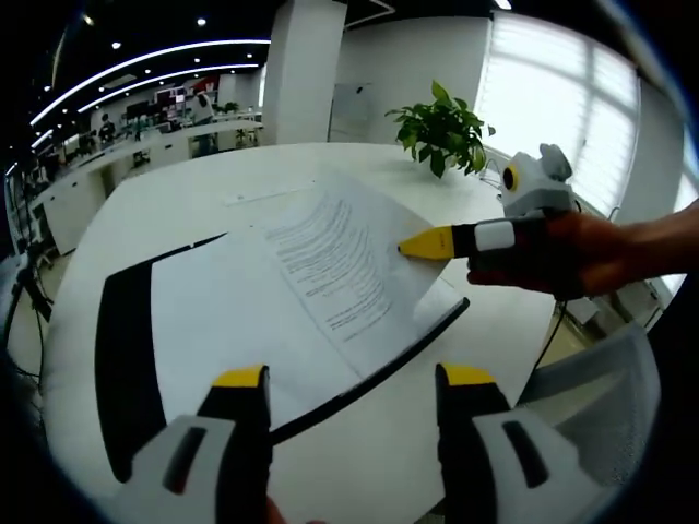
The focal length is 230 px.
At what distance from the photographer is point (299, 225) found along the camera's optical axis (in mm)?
373

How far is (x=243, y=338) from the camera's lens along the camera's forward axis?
0.202 m

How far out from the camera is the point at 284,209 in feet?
1.433

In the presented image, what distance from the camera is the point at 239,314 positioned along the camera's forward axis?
0.735 feet

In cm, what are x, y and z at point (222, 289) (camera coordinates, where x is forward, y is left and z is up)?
(24.8, 15.9, -3.5)

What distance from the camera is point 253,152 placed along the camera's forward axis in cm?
82.7

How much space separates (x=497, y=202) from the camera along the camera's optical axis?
0.756 meters

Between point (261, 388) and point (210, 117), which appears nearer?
point (261, 388)

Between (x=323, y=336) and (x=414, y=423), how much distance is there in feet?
0.402

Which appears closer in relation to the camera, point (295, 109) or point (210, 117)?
point (295, 109)

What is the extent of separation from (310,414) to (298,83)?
9.833 ft

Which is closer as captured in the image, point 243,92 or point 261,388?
point 261,388

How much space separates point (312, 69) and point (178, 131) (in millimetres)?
1850

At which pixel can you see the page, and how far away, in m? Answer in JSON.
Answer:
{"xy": [329, 269], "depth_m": 0.299}

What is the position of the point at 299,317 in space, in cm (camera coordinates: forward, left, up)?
(23.3, 5.5, -5.9)

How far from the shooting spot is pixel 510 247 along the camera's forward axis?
0.488 feet

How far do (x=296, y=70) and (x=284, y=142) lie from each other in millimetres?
954

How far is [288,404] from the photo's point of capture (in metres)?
0.160
